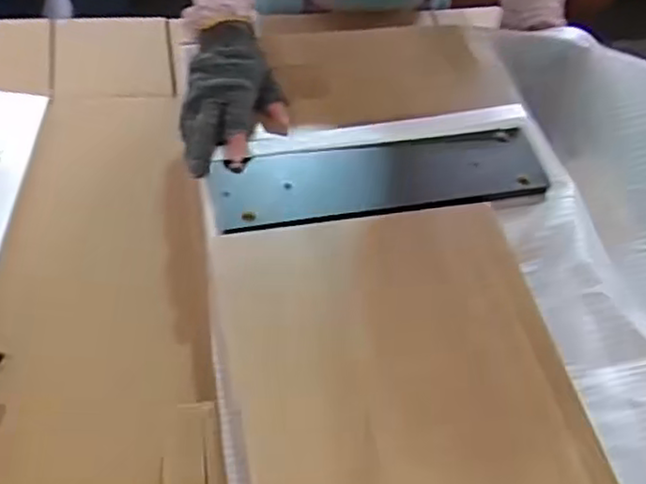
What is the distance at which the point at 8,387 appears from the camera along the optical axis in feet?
2.223

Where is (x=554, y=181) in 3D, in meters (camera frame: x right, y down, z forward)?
(0.263, -0.069, 0.769)

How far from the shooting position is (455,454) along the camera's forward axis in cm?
55.6

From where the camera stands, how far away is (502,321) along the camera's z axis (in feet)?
2.061

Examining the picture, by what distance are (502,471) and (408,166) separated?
1.123 ft

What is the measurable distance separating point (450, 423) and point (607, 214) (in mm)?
415

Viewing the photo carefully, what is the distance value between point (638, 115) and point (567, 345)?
309 mm

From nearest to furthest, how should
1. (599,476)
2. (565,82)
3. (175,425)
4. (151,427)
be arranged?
(599,476)
(175,425)
(151,427)
(565,82)

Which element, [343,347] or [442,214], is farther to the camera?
[442,214]

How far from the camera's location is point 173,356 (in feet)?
2.379

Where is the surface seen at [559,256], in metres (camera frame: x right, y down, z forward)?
(0.250, 0.015, 0.716)

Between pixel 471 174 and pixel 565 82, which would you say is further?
pixel 565 82

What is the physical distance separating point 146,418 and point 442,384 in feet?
1.018

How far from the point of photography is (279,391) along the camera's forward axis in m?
0.589

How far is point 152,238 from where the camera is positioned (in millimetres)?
801

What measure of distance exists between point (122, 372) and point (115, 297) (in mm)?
88

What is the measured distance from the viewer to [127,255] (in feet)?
2.564

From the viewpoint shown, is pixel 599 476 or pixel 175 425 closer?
pixel 599 476

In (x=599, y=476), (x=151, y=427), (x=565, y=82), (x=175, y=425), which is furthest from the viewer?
(x=565, y=82)

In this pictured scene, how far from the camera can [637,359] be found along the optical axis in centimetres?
64.3

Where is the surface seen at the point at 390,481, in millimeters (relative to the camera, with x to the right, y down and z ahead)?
(54, 193, 544)

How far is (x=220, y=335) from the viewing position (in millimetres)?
639

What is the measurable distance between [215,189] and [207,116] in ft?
0.263
